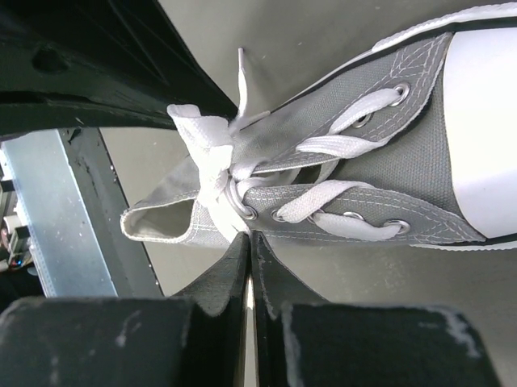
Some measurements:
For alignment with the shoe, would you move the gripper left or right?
Right.

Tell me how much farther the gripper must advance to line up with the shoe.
0.7 centimeters.

